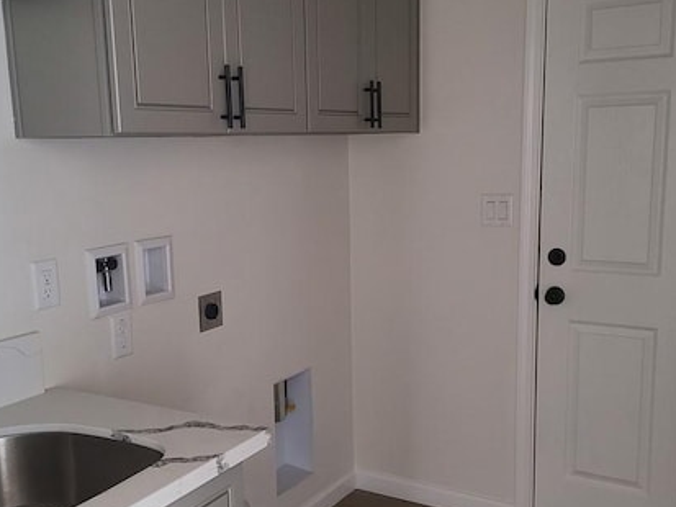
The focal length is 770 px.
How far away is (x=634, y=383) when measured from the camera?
2.75 meters

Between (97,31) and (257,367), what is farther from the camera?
(257,367)

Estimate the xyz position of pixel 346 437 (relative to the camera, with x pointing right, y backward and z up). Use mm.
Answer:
(36, -3326, -800)

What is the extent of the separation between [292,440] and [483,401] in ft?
2.58

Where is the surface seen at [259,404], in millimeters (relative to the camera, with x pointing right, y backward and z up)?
(-280, -2741, -541)

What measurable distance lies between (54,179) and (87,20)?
442 millimetres

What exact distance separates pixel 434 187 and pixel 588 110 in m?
0.64

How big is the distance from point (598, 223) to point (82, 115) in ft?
5.94

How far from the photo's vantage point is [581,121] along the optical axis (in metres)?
2.73

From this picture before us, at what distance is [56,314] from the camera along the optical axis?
197 cm

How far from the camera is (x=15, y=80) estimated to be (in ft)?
5.95

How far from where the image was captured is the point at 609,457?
111 inches

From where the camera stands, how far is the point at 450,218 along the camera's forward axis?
302 cm

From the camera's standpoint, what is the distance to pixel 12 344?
185 centimetres

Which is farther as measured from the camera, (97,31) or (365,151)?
(365,151)

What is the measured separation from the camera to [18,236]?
6.11 ft

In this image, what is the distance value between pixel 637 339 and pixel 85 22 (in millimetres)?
2075

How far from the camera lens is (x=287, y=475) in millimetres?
3045

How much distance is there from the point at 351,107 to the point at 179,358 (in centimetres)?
99

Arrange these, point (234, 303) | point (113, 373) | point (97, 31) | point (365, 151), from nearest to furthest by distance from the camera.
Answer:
point (97, 31), point (113, 373), point (234, 303), point (365, 151)

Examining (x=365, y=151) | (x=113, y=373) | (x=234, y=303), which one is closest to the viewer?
(x=113, y=373)

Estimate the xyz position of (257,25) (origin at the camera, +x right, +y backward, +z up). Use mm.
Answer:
(-217, -2116, 617)
